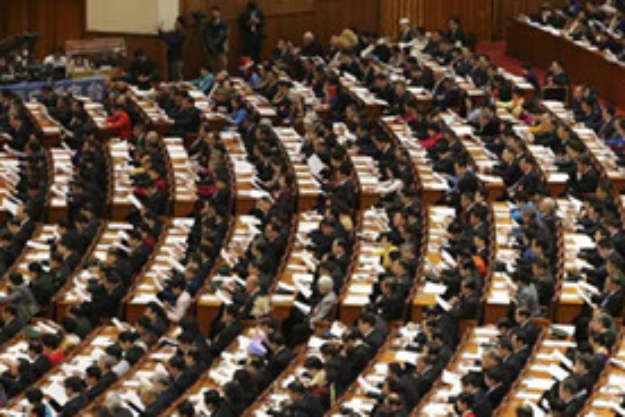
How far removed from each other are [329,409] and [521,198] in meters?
7.13

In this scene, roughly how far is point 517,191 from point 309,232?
8.46 ft

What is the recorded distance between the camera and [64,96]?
33614mm

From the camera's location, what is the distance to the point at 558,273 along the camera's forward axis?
2501cm

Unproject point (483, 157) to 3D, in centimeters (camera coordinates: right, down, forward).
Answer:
(201, -60, 2976)

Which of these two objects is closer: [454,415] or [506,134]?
[454,415]

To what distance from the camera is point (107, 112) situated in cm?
3356

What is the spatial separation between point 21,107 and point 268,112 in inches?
127

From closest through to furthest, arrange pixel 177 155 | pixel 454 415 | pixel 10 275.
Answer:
pixel 454 415, pixel 10 275, pixel 177 155

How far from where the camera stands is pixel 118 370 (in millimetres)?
22807

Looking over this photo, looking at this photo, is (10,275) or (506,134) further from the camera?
(506,134)

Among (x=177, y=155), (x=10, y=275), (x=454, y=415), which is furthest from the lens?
(x=177, y=155)

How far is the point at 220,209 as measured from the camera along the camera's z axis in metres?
28.7

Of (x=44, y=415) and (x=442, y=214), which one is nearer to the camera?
(x=44, y=415)

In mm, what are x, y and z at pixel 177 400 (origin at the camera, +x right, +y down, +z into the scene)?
(-1176, 1671, 22239)

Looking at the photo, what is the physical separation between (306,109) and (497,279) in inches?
339

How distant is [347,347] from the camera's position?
74.5ft

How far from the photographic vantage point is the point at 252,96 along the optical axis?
111 feet

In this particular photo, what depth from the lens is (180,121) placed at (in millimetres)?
32585

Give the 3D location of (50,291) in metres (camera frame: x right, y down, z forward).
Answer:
(-2.63, 0.83, 25.65)

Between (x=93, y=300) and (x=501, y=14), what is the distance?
17.2 metres

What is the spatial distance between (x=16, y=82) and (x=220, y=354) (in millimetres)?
12722

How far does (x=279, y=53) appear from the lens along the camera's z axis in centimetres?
3647
